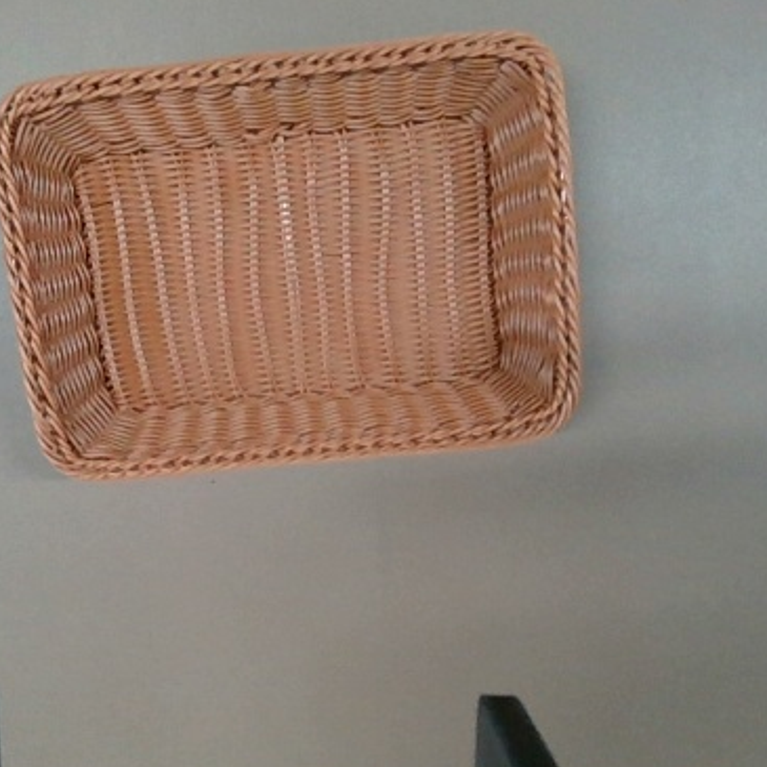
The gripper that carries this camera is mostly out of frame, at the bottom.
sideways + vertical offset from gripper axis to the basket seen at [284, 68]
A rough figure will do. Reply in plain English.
To line the gripper up with the basket seen at [284, 68] in its own frame, it should move 1 cm right and 25 cm up.
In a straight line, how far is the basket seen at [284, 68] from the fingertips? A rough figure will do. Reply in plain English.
The separation between the fingertips and the basket seen at [284, 68] measures 42 cm.
